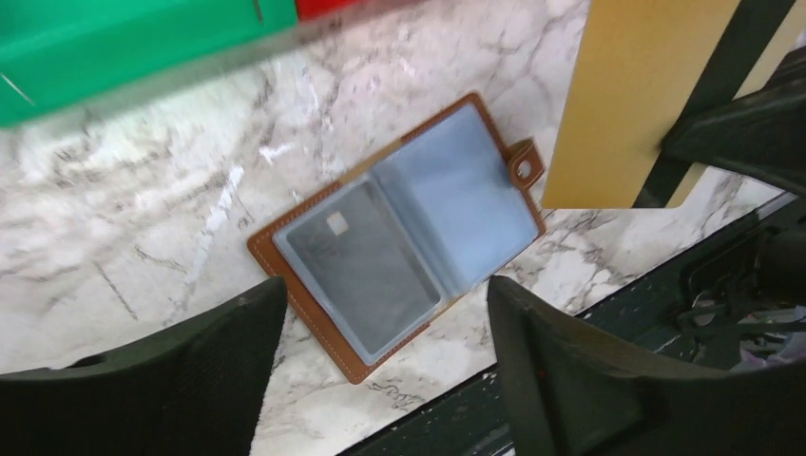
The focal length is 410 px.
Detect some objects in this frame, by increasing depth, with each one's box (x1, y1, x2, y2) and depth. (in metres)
green plastic bin: [0, 0, 297, 126], 0.139 m
brown leather card holder: [247, 93, 546, 384], 0.242 m

